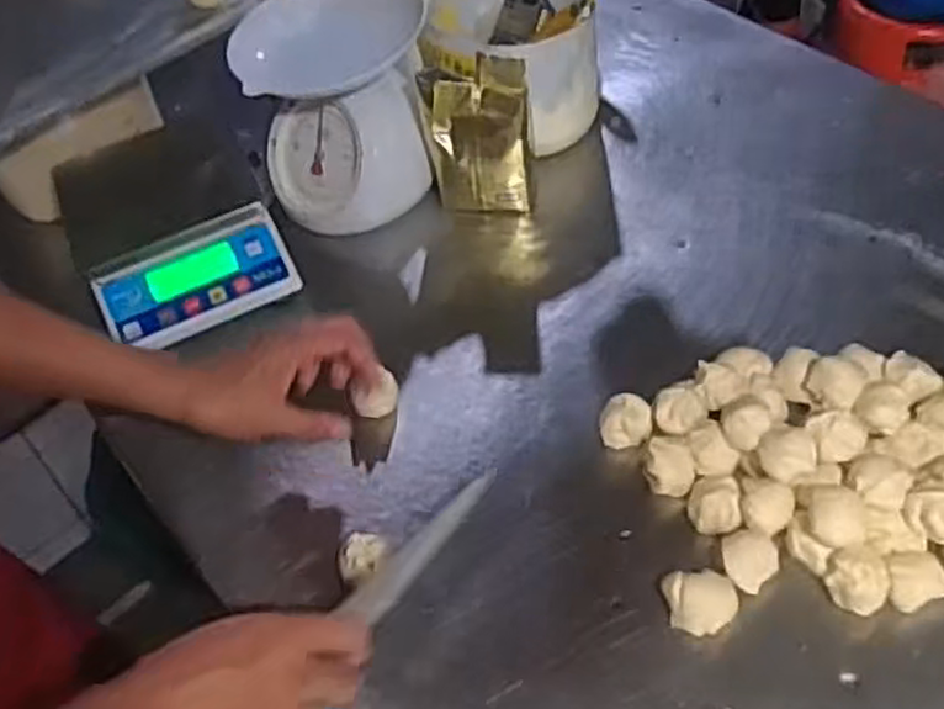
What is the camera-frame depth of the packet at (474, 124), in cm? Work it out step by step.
Opposite edges: (476, 53), (476, 212)
True size across the line of sight ≈ 15.7 cm
Size in the image = 212 - 53 = 159 px
Focal length ≈ 930 px
Depth = focal length · true size / size in the image = 930 · 15.7 / 159 = 91.8 cm
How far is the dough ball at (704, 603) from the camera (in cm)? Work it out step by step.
Opposite edges: (663, 598), (739, 598)
True size across the line of sight ≈ 5.4 cm
Size in the image = 739 - 663 = 76 px
Depth = focal length · true size / size in the image = 930 · 5.4 / 76 = 66.1 cm
